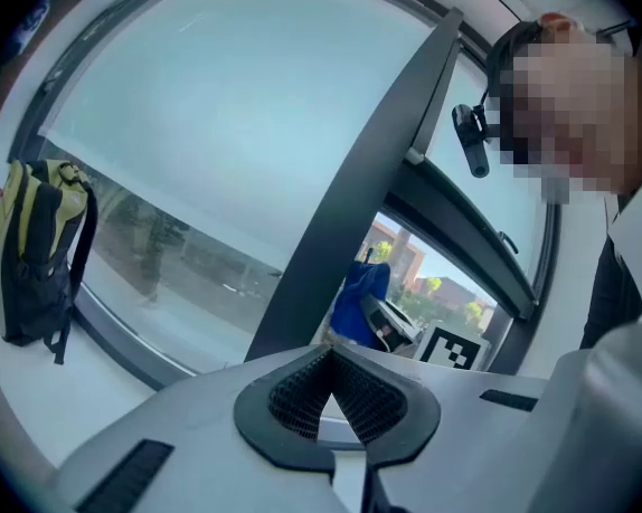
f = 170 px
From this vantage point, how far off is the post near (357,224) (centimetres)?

Somewhere near 22.3 cm.

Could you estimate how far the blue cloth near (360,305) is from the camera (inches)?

Roughly 10.0 in.

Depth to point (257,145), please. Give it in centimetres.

Approximately 27.9 cm.

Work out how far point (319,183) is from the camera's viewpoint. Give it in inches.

Roughly 11.9 in.

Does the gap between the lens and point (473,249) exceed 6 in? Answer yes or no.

Yes.

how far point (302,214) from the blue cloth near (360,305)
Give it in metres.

approx 0.193 m

